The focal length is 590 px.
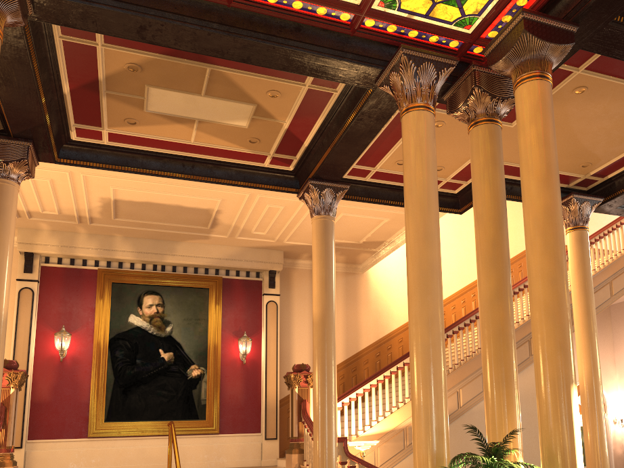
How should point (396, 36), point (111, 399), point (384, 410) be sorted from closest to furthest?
1. point (396, 36)
2. point (384, 410)
3. point (111, 399)

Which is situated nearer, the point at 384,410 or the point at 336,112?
the point at 336,112

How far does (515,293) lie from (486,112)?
5.83 m

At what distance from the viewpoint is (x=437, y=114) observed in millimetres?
7993

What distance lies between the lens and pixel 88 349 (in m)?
12.1

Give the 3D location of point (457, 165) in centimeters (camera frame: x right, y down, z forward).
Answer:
(228, -106, 936)

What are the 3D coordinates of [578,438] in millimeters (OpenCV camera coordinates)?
(2273, 1704, 4604)

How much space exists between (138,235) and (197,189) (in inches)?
110

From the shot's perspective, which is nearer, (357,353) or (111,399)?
(111,399)

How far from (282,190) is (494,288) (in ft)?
14.9

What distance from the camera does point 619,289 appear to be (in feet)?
40.1

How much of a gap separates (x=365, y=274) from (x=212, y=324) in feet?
13.3

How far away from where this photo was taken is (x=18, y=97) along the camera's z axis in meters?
7.19

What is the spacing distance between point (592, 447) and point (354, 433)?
381 centimetres

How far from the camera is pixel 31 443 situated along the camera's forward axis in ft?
37.0

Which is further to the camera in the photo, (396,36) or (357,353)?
(357,353)

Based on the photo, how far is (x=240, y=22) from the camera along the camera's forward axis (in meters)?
6.16

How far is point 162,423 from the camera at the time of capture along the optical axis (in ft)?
39.3

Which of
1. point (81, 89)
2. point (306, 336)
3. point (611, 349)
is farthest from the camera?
point (611, 349)

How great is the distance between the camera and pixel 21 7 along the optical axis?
5.49m

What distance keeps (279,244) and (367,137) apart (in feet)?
18.6

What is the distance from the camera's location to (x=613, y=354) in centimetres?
1631

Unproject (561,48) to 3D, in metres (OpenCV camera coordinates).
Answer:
(2.36, -1.75, 5.79)
